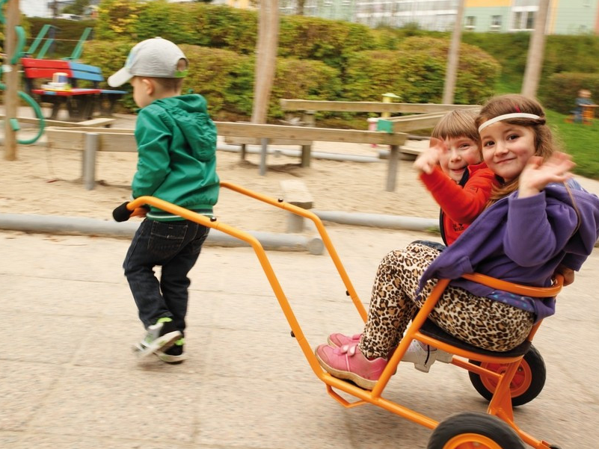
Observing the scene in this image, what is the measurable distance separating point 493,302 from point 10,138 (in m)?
6.24

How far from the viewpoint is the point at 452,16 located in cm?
5263

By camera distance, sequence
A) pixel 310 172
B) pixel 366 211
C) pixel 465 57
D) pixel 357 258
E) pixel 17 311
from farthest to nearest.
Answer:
pixel 465 57 > pixel 310 172 > pixel 366 211 > pixel 357 258 > pixel 17 311

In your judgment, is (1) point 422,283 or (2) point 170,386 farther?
(2) point 170,386

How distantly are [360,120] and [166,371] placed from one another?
1225 centimetres

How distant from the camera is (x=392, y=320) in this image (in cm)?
241

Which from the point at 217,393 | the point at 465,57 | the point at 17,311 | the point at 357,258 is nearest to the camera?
the point at 217,393

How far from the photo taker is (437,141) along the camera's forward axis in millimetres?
2327

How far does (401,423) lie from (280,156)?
268 inches

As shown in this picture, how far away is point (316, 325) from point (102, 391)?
1.26 metres

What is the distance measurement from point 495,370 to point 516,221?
3.59ft

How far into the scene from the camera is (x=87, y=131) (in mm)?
6508

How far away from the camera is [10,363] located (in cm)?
278

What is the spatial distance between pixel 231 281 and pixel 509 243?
2.38 meters

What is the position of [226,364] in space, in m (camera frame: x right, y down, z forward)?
(-0.33, 0.63, 3.00)

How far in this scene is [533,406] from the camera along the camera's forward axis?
2893 millimetres

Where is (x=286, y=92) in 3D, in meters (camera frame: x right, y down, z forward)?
(-0.29, -2.82, 14.23)

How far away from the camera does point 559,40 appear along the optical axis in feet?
82.6

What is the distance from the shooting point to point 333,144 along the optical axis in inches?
462

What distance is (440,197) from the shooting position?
86.5 inches

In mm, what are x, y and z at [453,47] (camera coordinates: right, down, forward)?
(2941, -3387, 12853)

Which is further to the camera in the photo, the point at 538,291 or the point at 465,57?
the point at 465,57

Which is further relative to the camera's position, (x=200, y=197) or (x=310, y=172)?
(x=310, y=172)
